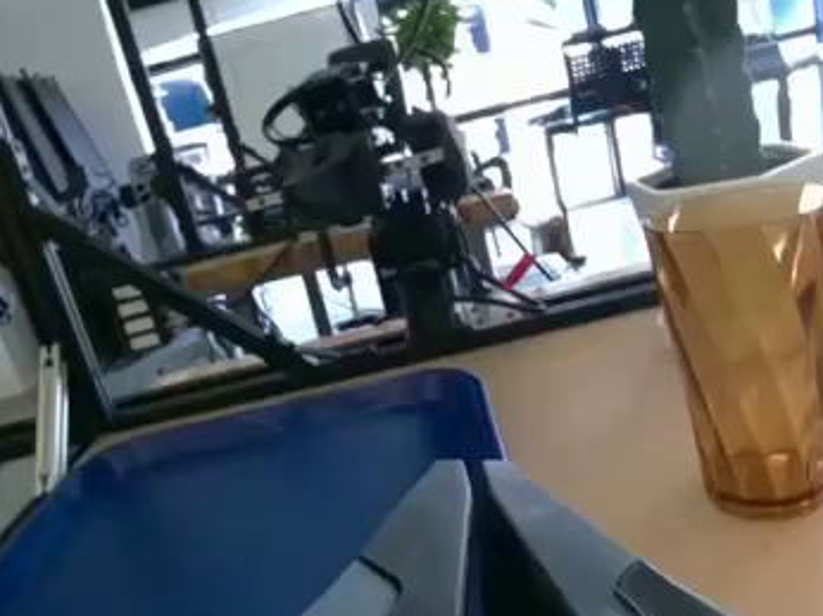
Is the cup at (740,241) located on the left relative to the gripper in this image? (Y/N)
N
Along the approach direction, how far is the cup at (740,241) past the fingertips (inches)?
11
